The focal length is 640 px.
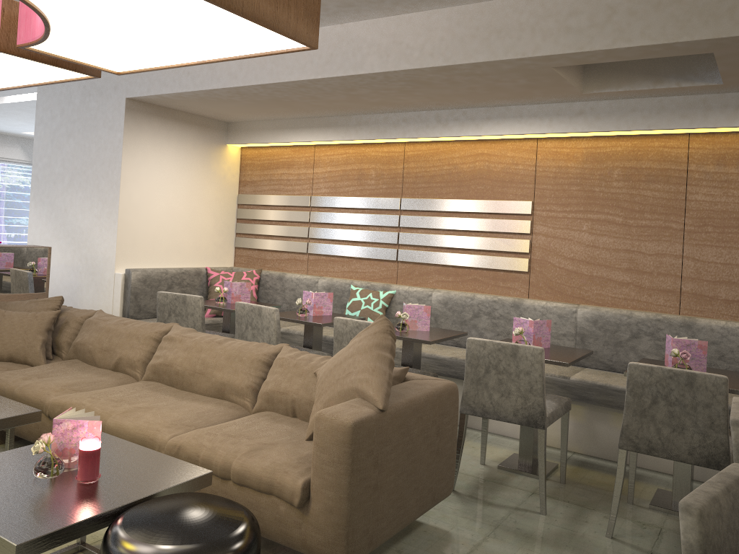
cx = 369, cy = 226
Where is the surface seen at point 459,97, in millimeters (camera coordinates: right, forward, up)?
(600, 4259, 862)

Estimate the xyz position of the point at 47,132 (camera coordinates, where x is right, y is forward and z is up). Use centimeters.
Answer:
(-278, 553, 82)

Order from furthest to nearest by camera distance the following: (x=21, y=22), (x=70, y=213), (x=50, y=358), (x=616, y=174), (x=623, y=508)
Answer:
(x=70, y=213) > (x=616, y=174) > (x=50, y=358) > (x=623, y=508) > (x=21, y=22)

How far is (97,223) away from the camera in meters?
5.10

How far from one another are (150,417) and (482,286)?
8.71 ft

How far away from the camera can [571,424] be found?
152 inches

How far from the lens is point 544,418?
295cm

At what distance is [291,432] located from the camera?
2.61 meters

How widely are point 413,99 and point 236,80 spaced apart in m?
1.22

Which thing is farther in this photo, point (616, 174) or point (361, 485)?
point (616, 174)

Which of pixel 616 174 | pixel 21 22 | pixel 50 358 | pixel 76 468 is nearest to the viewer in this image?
pixel 76 468

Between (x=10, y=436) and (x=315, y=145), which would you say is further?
(x=315, y=145)

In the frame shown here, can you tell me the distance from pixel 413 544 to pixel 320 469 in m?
0.72

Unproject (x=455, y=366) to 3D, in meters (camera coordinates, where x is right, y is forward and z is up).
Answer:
(0.56, 4.15, -0.91)

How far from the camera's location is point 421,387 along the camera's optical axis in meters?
2.59

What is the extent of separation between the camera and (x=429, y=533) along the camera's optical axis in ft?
8.76

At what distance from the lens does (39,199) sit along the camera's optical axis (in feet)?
18.2

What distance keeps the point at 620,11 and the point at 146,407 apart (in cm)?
285

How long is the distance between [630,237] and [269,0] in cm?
300

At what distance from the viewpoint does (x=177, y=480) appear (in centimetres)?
204

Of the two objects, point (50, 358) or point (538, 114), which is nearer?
point (50, 358)

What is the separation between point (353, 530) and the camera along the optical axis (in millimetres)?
2110

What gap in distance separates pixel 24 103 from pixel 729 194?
721 cm
